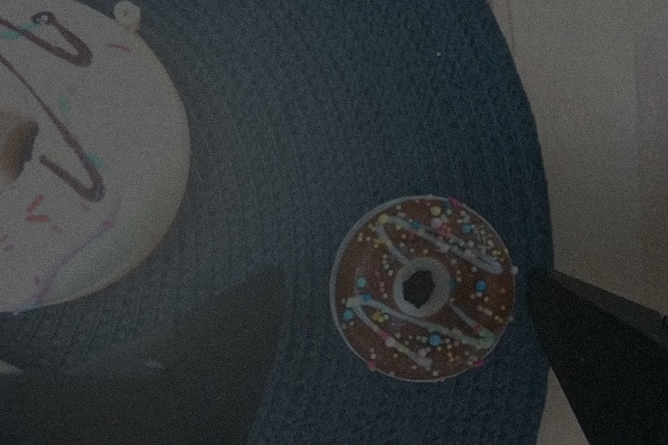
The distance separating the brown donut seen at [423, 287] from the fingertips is 0.6 centimeters.
